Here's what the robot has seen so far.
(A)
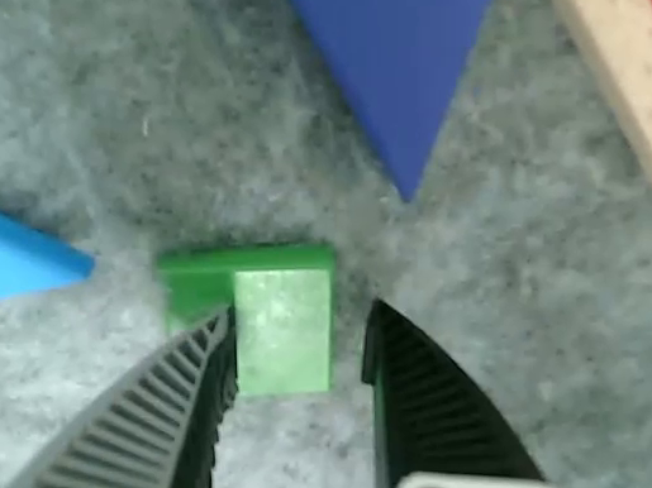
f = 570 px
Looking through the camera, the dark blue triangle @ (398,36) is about three inches away.
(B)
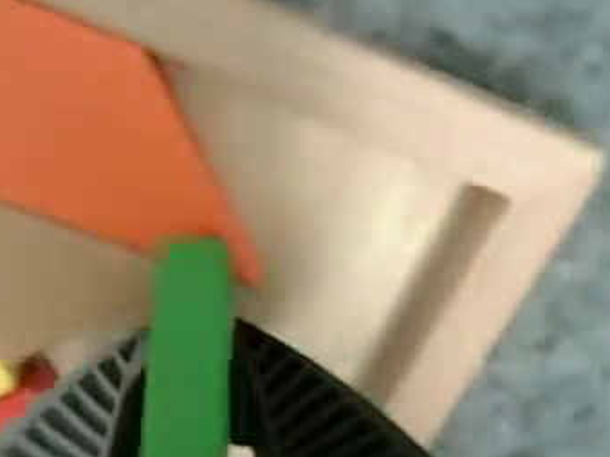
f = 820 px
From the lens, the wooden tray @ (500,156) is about four inches away.
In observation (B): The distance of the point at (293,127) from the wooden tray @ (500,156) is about one inch.
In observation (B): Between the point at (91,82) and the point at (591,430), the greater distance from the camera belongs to the point at (591,430).
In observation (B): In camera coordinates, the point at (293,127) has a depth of four inches.
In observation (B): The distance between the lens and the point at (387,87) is four inches.
